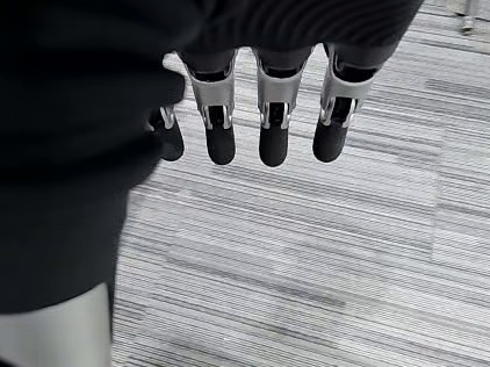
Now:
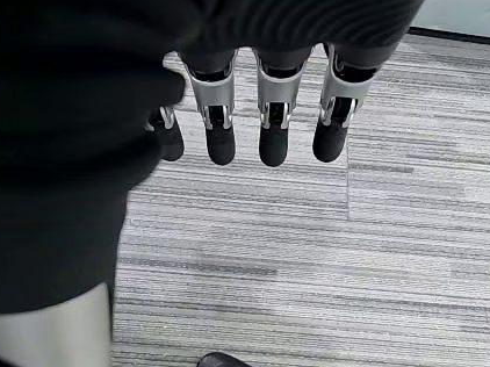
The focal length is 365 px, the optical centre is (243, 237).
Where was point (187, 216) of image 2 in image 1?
[262, 234]
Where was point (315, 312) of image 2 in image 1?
[381, 354]
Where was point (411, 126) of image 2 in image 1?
out of view
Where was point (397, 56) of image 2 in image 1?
out of view
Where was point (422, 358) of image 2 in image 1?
out of view
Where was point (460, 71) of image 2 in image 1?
out of view
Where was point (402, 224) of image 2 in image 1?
out of view
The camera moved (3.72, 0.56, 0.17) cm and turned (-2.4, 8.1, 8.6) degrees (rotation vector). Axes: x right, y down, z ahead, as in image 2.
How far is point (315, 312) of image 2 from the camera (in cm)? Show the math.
In image 1: (381, 354)
Lens distortion: small
Without the rotation = (381, 354) rotated by (2.4, -8.1, -8.6) degrees = (337, 316)
Parallax in x = 337 - 315 = 22 px
Pixels from centre = 337 - 243 = 94 px
Depth = (focal length × move right - pixels from centre × move ahead) / parallax = (365 × 3.72 - 94 × 0.17) / 22 = (1357.8 - 15.98) / 22 = 1341.82 / 22 = 61.0 cm
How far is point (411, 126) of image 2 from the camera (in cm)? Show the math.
In image 1: out of view, so can't triangulate
Depth by eye ≈ 73.4 cm
